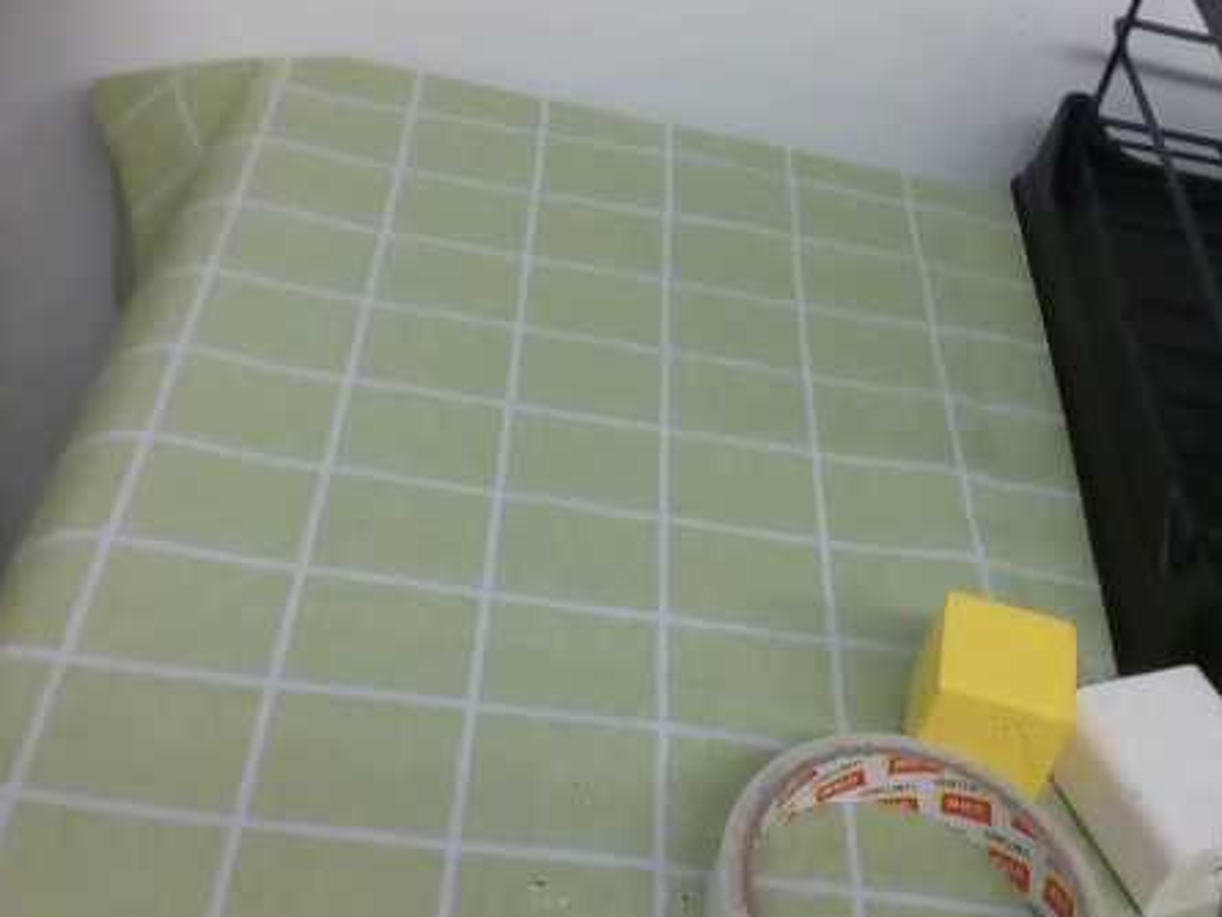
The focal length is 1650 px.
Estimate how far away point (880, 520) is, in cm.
51.5
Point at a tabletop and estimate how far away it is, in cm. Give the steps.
Position in the image: (451, 514)
Edges: (4, 573), (1094, 573)
Apparent span = 1094 - 4 = 1090 px
Actual span ~ 31.3 cm
Distance = focal length * actual span / apparent span = 1650 * 31.3 / 1090 = 47.4 cm
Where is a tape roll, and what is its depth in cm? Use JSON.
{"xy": [913, 899], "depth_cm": 40.5}
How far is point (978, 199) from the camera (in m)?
0.70
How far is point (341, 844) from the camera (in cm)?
37.5
